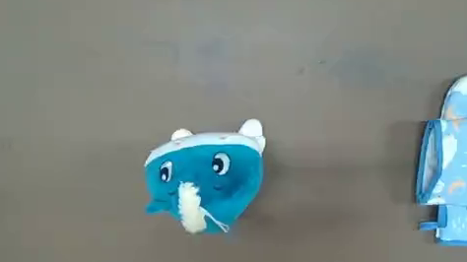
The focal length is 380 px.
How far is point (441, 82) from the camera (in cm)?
56.1
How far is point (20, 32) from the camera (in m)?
0.554
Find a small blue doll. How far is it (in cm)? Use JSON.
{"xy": [237, 180], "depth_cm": 41.4}
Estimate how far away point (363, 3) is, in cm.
54.4
